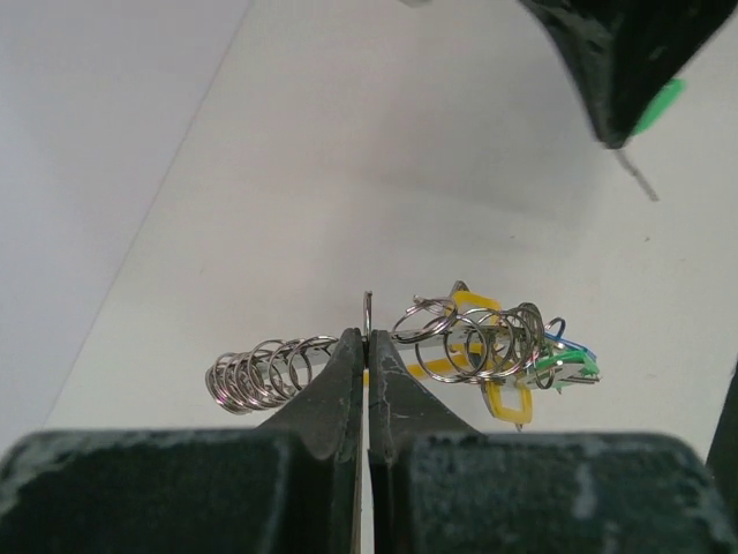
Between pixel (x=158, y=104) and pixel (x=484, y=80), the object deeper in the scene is pixel (x=158, y=104).
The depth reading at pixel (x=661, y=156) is 0.360 m.
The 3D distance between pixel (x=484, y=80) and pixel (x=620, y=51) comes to 0.287 m.
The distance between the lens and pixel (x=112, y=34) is 0.627 m.
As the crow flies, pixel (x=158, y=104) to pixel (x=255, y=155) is 0.184 m.
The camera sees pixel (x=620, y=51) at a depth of 0.203 m.
